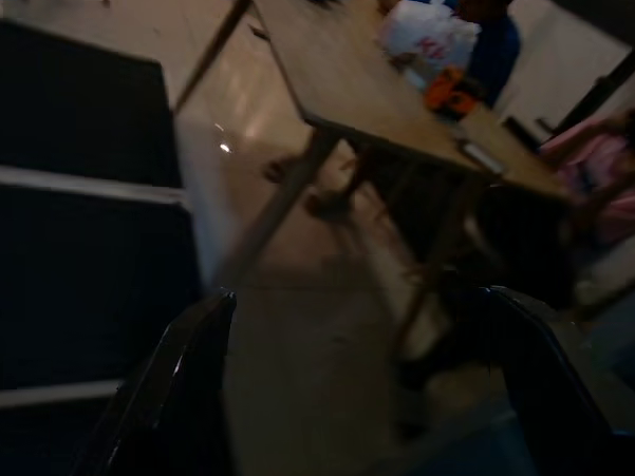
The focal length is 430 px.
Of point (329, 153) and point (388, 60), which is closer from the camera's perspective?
point (329, 153)

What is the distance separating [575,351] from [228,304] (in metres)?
0.077

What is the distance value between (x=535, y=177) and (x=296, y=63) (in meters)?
0.631

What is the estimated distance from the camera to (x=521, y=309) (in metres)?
0.092

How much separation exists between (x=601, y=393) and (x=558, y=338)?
1.3 centimetres

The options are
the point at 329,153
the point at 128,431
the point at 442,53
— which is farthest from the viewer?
the point at 442,53

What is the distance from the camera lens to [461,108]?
94.9 centimetres

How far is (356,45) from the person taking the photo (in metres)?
1.025

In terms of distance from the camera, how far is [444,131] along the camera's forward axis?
913mm

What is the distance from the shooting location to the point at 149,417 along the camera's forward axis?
2.69 inches

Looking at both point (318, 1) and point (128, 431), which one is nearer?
point (128, 431)

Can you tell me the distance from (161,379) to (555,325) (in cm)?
7.6

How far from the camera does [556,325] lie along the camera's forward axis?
8.5 cm

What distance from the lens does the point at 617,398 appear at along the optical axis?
0.070 m

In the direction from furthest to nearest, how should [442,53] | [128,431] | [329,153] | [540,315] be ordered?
[442,53]
[329,153]
[540,315]
[128,431]

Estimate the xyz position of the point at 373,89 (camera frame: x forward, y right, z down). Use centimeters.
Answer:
(87.9, 11.6, -31.0)

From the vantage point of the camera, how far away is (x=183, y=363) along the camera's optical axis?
7.9 cm

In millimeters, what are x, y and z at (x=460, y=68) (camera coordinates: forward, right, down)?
(967, 328, -391)

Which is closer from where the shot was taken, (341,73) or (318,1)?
(341,73)

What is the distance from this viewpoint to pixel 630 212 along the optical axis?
1142 millimetres

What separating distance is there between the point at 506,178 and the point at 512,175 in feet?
0.121

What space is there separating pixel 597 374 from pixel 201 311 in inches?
3.09

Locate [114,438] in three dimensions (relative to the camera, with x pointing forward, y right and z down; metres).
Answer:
(0.064, -0.031, 0.030)
